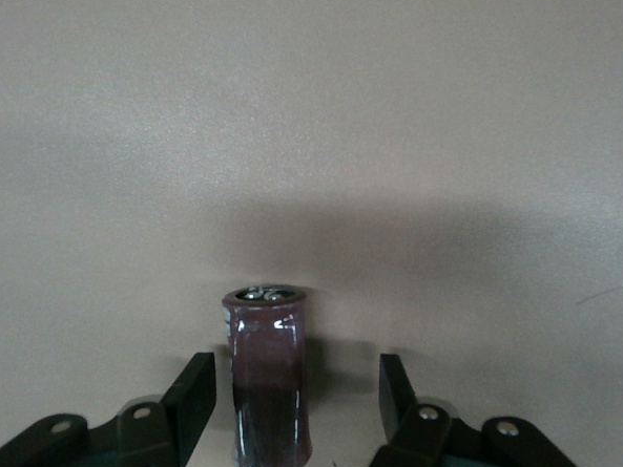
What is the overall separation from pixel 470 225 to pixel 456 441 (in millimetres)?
78

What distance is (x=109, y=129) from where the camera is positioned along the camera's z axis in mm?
159

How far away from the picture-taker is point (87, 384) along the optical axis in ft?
0.552

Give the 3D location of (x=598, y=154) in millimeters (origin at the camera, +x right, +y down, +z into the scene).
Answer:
(107, -29, 148)

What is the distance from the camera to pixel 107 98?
158 millimetres

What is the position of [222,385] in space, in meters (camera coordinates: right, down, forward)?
(-0.036, 0.062, 0.166)

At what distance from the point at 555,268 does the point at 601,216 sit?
0.026m

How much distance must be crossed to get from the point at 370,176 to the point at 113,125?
0.331ft

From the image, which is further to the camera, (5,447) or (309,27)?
(309,27)

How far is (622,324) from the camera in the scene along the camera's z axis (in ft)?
0.500

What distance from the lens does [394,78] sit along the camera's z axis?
150 mm

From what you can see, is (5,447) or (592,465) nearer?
(5,447)

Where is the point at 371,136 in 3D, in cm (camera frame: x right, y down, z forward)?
(2.3, -3.6, 15.3)

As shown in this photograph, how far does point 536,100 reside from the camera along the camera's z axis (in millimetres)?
147

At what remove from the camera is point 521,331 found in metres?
0.155

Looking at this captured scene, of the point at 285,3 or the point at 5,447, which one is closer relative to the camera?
the point at 5,447

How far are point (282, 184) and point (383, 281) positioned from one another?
0.054 metres

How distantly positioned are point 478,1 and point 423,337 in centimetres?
12.7

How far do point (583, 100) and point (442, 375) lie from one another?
117 millimetres

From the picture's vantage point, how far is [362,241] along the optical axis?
0.513ft

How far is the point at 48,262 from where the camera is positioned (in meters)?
0.165
